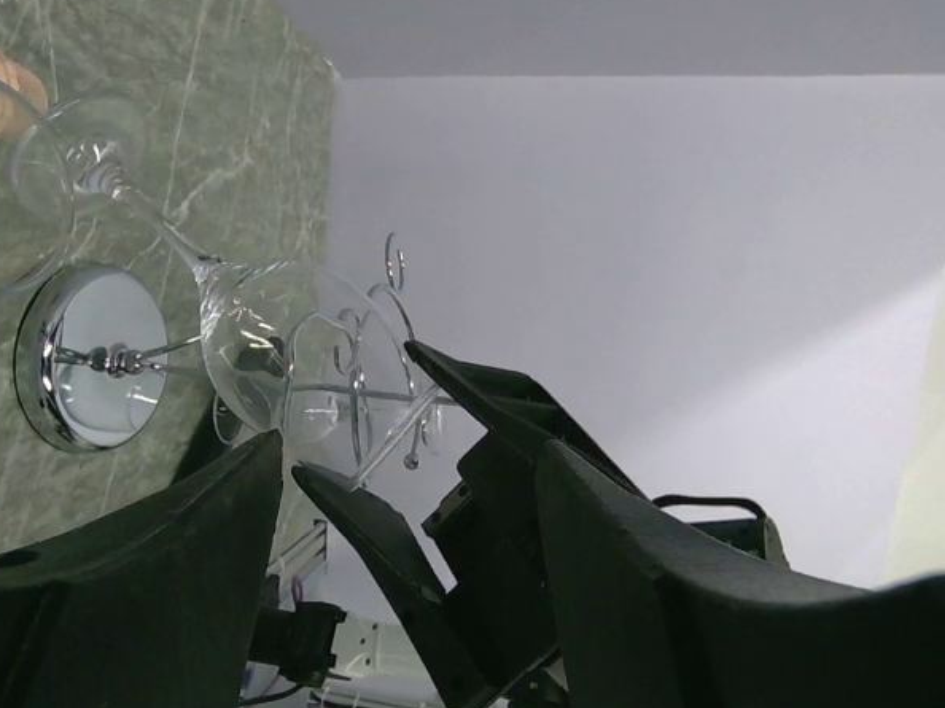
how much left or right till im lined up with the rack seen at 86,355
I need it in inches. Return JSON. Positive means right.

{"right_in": -10}

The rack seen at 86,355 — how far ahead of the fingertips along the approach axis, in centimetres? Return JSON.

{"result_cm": 22}

